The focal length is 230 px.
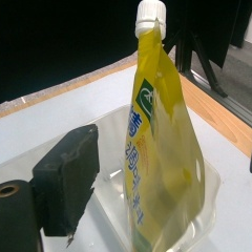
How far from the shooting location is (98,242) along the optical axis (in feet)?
0.813

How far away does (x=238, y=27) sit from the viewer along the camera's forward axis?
1555 millimetres

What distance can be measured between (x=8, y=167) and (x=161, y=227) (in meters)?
0.157

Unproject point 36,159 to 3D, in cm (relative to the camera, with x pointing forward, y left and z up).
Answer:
(23.2, 8.5, -3.2)

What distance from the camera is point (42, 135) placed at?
1.222ft

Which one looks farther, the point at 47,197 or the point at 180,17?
the point at 180,17

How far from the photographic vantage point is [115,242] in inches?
9.64

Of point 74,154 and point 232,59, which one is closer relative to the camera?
point 74,154

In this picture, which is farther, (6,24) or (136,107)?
(6,24)

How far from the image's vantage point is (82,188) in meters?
0.083

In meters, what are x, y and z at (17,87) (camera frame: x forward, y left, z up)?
(1.213, 0.534, 0.191)

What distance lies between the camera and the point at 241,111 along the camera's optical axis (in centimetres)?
121.7

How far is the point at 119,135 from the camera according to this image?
0.270 meters

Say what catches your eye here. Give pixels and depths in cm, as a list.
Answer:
- yellow pouch [162, 158]: 11.8 cm

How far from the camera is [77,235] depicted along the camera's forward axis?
256mm

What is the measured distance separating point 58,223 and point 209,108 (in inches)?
14.31

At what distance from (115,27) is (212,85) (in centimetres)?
66.0

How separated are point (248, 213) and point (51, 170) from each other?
9.90 inches
